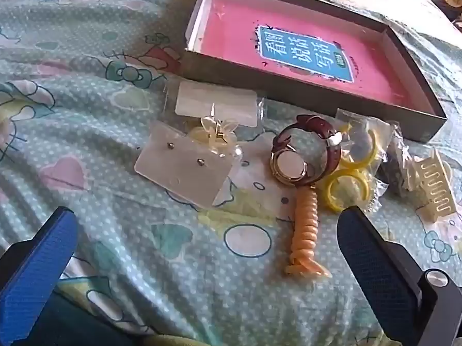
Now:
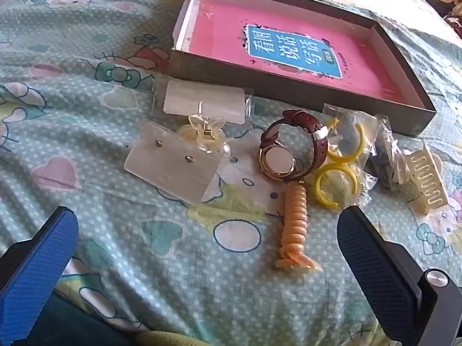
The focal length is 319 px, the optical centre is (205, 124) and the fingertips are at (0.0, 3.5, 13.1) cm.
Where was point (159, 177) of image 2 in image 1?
[169, 179]
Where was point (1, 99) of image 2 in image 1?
[9, 97]
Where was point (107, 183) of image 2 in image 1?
[116, 185]
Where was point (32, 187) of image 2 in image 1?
[40, 187]
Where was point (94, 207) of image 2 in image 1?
[103, 209]
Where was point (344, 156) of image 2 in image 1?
[356, 162]
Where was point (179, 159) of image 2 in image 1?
[191, 161]
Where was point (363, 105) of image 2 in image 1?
[374, 110]
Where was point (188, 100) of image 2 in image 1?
[200, 102]
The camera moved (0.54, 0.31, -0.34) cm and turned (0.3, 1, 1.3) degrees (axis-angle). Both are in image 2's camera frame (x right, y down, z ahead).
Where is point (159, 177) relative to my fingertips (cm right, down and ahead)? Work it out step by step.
Match in image 1: (169, 179)
Lens distortion: small
With the camera's turn undone = (169, 179) rotated by (-0.3, -1, -1.3) degrees = (165, 182)
Parallax in x = 165 - 159 = 6 px, too small to triangulate
Depth by eye: about 23.1 cm
Right of the camera = (x - centre x) * depth / focal length = (159 - 205) * 23.1 / 319 = -3.3 cm
Down from the camera = (y - centre y) * depth / focal length = (177 - 124) * 23.1 / 319 = 3.8 cm
Offset = (right, down, depth) - fingertips = (-3.3, 3.8, 23.1) - (0.0, 3.5, 13.1) = (-3.3, 0.3, 10.0) cm
Would the fingertips close on that exact spot? no
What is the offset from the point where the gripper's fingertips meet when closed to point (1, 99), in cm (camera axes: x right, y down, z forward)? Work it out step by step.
Match in image 1: (9, 97)
Lens distortion: too large to triangulate
Depth by eye: about 24.7 cm
Right of the camera: about -18.6 cm
Down from the camera: about -2.2 cm
Offset = (right, down, depth) - fingertips = (-18.6, -2.2, 24.7) - (0.0, 3.5, 13.1) = (-18.6, -5.7, 11.6) cm
Would the fingertips close on that exact spot? no
